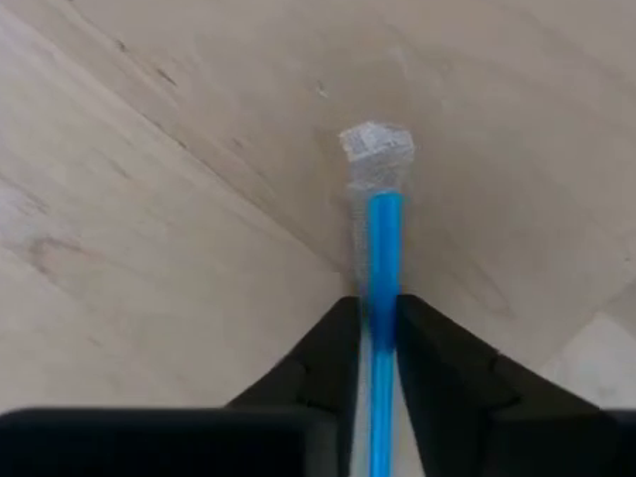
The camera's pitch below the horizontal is 72°.
